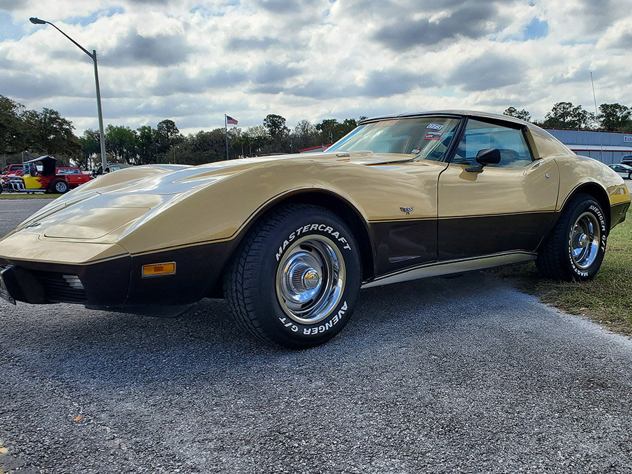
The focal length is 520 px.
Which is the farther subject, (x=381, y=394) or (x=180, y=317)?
(x=180, y=317)

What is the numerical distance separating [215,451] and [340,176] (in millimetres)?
1556

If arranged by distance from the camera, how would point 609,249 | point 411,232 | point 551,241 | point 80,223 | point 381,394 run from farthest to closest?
1. point 609,249
2. point 551,241
3. point 411,232
4. point 80,223
5. point 381,394

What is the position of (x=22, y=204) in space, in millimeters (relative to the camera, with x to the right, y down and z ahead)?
(-8278, -926, 14504)

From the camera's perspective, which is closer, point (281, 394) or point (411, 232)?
point (281, 394)

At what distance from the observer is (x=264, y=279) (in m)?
2.40

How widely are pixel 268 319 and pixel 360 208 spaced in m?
0.79

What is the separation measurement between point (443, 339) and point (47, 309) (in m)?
2.51

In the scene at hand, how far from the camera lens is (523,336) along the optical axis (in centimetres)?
287

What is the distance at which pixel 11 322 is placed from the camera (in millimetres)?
3064

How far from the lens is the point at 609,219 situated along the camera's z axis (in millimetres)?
4479

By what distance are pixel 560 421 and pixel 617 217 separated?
3.39 metres

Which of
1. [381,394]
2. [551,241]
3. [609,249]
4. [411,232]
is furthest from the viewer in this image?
[609,249]

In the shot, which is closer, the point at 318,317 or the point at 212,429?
the point at 212,429

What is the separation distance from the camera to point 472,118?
3.74m

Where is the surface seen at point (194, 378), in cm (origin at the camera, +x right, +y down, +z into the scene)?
(-53, 62, 225)

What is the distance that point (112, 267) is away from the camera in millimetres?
2173

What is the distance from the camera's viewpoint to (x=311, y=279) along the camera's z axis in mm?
2684

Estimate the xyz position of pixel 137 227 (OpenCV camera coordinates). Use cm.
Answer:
(-78, -4, 227)

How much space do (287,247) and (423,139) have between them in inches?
62.3

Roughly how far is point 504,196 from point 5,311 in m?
3.38

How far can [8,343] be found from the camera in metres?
2.68

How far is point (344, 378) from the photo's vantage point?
2.27 m
